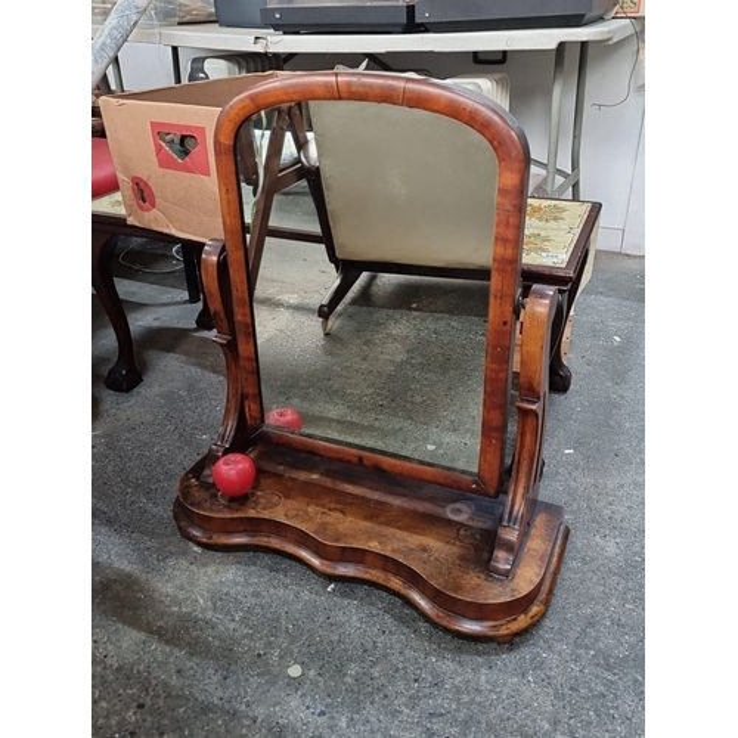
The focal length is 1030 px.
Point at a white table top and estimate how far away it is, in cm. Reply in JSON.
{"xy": [381, 40], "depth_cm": 241.3}
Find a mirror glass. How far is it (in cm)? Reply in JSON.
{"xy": [384, 312], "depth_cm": 190.3}
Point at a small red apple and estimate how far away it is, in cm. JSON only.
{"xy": [233, 474], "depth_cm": 172.3}
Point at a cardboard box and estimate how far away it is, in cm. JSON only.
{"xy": [171, 152], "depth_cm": 185.4}
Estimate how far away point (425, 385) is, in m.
1.93
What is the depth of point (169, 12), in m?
2.95
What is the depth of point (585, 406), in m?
2.12
